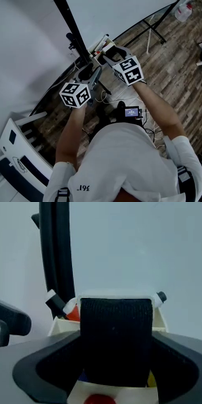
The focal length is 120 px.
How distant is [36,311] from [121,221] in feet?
0.70

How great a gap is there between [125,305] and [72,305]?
0.235 ft

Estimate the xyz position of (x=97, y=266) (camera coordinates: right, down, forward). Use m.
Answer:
(-0.004, -0.046, 0.153)

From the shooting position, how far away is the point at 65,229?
0.14 m

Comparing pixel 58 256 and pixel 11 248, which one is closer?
pixel 58 256

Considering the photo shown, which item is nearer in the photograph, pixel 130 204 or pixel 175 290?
pixel 130 204

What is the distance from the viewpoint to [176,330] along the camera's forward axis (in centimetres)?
17.4

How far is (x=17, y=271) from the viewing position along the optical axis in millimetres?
204

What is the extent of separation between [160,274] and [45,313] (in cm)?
20.4

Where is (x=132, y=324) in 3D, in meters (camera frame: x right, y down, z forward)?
(0.022, 0.017, 0.092)

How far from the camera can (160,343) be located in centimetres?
8.8

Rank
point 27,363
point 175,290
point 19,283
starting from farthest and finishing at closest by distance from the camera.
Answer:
point 19,283 → point 175,290 → point 27,363

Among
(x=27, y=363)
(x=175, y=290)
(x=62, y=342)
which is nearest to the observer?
(x=27, y=363)

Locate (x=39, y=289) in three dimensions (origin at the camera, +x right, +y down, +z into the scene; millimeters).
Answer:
(-105, -19, 206)

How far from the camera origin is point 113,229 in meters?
0.13

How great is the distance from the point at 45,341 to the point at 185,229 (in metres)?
0.18

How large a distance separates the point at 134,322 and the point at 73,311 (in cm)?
7.1

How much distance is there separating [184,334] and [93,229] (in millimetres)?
203

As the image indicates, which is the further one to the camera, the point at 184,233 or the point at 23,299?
the point at 23,299

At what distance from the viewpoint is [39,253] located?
174mm

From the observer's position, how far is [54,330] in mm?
145

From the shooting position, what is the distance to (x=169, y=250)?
0.12 meters

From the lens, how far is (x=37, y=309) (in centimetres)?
23.1
